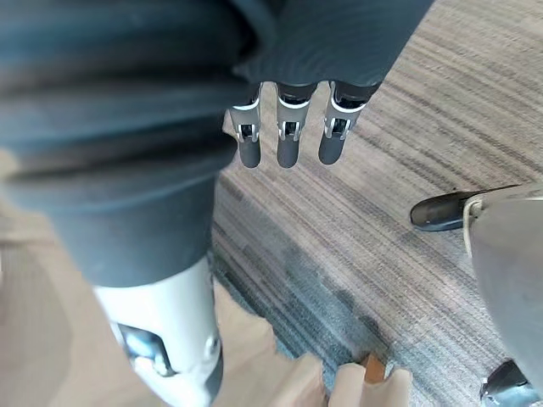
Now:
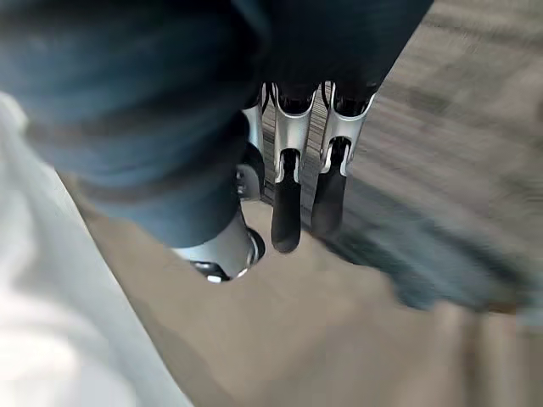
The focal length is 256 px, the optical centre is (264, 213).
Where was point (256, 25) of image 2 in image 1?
on the gripper
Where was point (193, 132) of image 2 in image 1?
on the gripper
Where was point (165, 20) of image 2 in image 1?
on the gripper
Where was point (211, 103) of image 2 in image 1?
on the gripper
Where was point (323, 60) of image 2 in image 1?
on the gripper
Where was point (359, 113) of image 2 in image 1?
on the gripper
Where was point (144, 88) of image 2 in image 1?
on the gripper
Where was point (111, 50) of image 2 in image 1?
on the gripper
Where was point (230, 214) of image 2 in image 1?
on the gripper
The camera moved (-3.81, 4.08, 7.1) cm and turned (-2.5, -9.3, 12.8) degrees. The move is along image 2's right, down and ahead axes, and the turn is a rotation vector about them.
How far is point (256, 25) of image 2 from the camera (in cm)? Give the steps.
Same point in image 1: it moves with the camera, so can't triangulate
Depth by eye ~ 5.3 cm
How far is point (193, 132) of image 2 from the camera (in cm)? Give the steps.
Same point in image 1: it moves with the camera, so can't triangulate
Depth by eye ~ 5.5 cm
